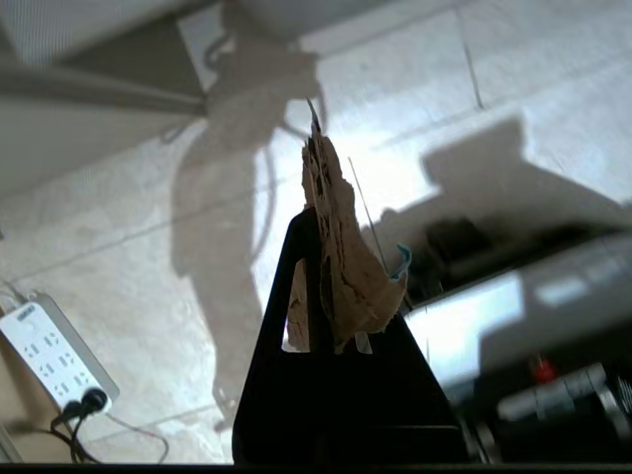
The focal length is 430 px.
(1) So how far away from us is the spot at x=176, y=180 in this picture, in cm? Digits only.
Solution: 67.5
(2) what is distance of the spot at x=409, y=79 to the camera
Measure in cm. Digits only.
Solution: 66.7
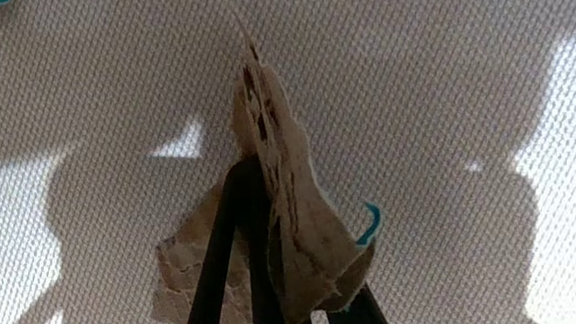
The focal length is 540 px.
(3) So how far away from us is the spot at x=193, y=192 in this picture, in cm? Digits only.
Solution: 15.2
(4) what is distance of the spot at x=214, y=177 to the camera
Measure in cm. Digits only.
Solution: 15.1
